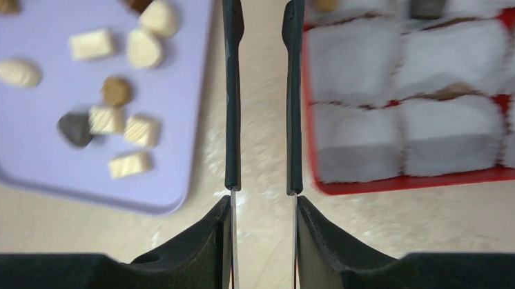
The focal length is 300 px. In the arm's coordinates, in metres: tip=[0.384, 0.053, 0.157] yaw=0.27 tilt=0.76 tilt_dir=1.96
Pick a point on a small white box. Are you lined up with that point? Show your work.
Small white box: pixel (106, 116)
Going straight down, the gripper lands at: (282, 165)
Gap right in the picture ≈ -0.164 m
Gap up in the picture ≈ 0.045 m
Picture right, in the arm's axes = (cos(yaw), sin(yaw)) = (cos(0.27), sin(0.27)) = (0.964, 0.267)
Picture up, in the arm's axes = (-sin(yaw), cos(yaw)) = (-0.267, 0.964)
Move = gap right · picture right + gap up · picture up = -0.164 · (0.964, 0.267) + 0.045 · (-0.267, 0.964) = (-0.170, 0.000) m
Goal = tip + move = (0.384, 0.053) + (-0.170, 0.000) = (0.214, 0.053) m
Distance to move = √((-0.170)² + 0.000²) = 0.170 m
Lined up (within 0.02 m)? 0.170 ≥ 0.02, so no
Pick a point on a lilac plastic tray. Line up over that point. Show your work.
Lilac plastic tray: pixel (29, 160)
Going straight down, the gripper lands at: (282, 165)
Gap right in the picture ≈ -0.264 m
Gap up in the picture ≈ 0.002 m
Picture right, in the arm's axes = (cos(yaw), sin(yaw)) = (cos(0.27), sin(0.27)) = (0.964, 0.267)
Picture up, in the arm's axes = (-sin(yaw), cos(yaw)) = (-0.267, 0.964)
Move = gap right · picture right + gap up · picture up = -0.264 · (0.964, 0.267) + 0.002 · (-0.267, 0.964) = (-0.255, -0.069) m
Goal = tip + move = (0.384, 0.053) + (-0.255, -0.069) = (0.129, -0.016) m
Distance to move = √((-0.255)² + (-0.069)²) = 0.264 m
Lined up to begin with (within 0.02 m)? 0.264 ≥ 0.02, so no
